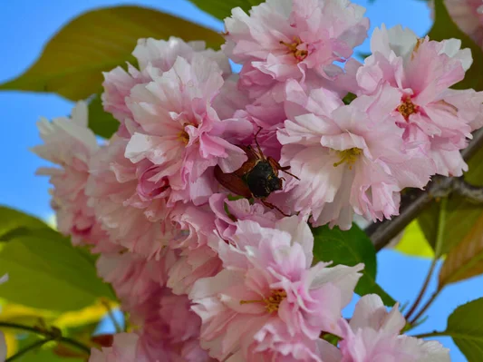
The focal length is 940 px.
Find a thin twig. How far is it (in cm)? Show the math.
Location: (421, 289)
Endpoints: (407, 319), (435, 258)
Apparent span = sqrt((435 - 407)^2 + (319 - 258)^2) = 67 px
True span: about 2.3 cm
Depth = focal length * true span / apparent span = 940 * 2.3 / 67 = 32.3 cm
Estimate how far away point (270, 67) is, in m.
0.24
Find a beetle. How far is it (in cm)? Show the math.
Location: (255, 175)
Endpoints: (214, 172), (299, 180)
Apparent span = sqrt((299 - 214)^2 + (180 - 172)^2) = 85 px
True span: about 2.2 cm
Depth = focal length * true span / apparent span = 940 * 2.2 / 85 = 24.3 cm
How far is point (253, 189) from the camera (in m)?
0.24
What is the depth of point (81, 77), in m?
0.35
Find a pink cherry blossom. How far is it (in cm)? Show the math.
Location: (426, 93)
Endpoints: (381, 30), (466, 170)
Apparent span = sqrt((466 - 381)^2 + (170 - 30)^2) = 164 px
True span: about 4.2 cm
Depth = focal length * true span / apparent span = 940 * 4.2 / 164 = 24.1 cm
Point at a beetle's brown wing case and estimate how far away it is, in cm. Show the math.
Location: (232, 182)
Endpoints: (213, 170), (252, 196)
Apparent span = sqrt((252 - 213)^2 + (196 - 170)^2) = 47 px
True span: about 1.2 cm
Depth = focal length * true span / apparent span = 940 * 1.2 / 47 = 24.0 cm
